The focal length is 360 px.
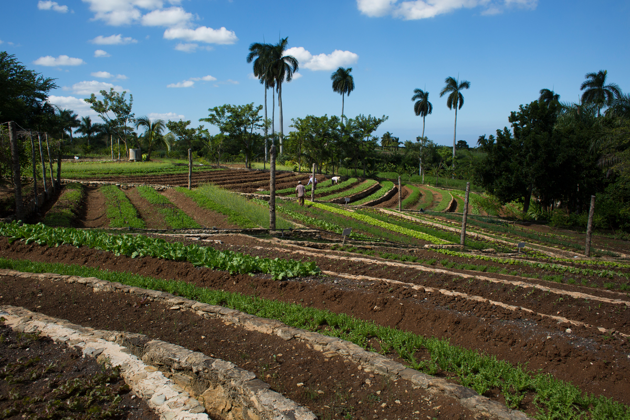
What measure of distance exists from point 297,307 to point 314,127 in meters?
42.2

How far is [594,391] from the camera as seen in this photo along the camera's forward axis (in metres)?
4.42

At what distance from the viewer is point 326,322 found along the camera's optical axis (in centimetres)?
591

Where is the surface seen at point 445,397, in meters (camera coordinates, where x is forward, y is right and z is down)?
(3.82, 1.41, 2.01)

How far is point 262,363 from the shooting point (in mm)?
4555

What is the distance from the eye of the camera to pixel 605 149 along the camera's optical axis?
92.9 feet

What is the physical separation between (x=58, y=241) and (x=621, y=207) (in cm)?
3410

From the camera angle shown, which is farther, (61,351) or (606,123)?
(606,123)

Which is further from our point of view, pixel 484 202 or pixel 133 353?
pixel 484 202

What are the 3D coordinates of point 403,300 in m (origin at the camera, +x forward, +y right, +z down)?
(6.69, 1.67, 1.70)

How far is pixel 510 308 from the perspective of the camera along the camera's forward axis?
640 centimetres

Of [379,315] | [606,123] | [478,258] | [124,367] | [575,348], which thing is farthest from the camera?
[606,123]

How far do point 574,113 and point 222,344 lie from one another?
43.1 metres

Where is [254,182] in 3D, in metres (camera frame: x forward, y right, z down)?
(34.28, -5.84, -2.60)

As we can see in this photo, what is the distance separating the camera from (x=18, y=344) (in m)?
4.51

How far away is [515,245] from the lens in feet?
60.8

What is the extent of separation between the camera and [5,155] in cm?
1634

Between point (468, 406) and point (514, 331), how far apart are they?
8.24 feet

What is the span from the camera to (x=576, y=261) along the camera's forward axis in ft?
46.5

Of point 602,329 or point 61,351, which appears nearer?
point 61,351

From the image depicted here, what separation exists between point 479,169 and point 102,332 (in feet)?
110

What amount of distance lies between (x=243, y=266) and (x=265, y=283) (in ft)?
2.31

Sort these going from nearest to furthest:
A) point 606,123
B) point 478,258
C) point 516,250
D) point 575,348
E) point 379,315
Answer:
point 575,348 → point 379,315 → point 478,258 → point 516,250 → point 606,123
